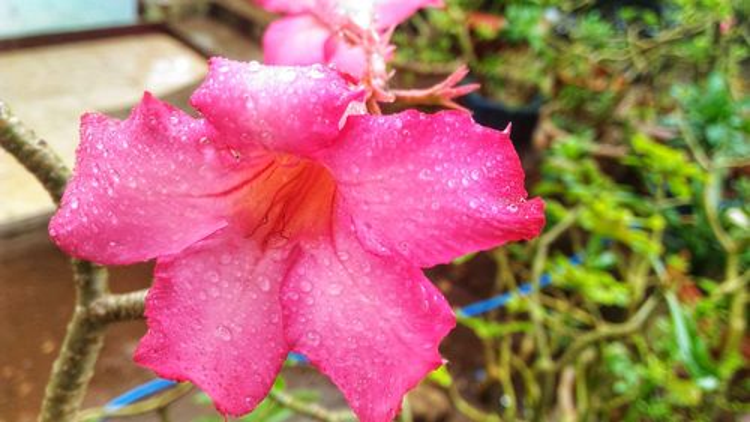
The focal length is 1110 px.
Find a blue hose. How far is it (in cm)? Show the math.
Position in the image: (302, 358)
Edge pixels: (104, 407), (581, 259)
Size in pixels = sqrt((581 - 104)**2 + (407 - 259)**2) = 499 px
Real size ~ 16.1 cm
Distance = focal length * real size / size in pixels = 1110 * 16.1 / 499 = 35.8 cm
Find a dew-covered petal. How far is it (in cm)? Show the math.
Position in the image: (431, 185)
Edge pixels: (324, 158), (543, 214)
Size in pixels = sqrt((543 - 324)**2 + (214 - 158)**2) = 226 px
Real size ~ 3.3 cm
Distance = focal length * real size / size in pixels = 1110 * 3.3 / 226 = 16.2 cm
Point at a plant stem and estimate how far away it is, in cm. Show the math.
Position in the image: (77, 349)
Edge pixels: (59, 421), (96, 266)
Size in pixels = sqrt((96 - 59)**2 + (421 - 266)**2) = 159 px
Real size ~ 3.1 cm
Distance = focal length * real size / size in pixels = 1110 * 3.1 / 159 = 21.6 cm
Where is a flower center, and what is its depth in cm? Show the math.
Position in the image: (288, 200)
Edge pixels: (248, 226), (330, 174)
Size in pixels = sqrt((330 - 248)**2 + (226 - 174)**2) = 97 px
Real size ~ 1.6 cm
Distance = focal length * real size / size in pixels = 1110 * 1.6 / 97 = 18.3 cm
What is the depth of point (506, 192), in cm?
16.2
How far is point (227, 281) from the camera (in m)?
0.175
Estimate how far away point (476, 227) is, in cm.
16.2
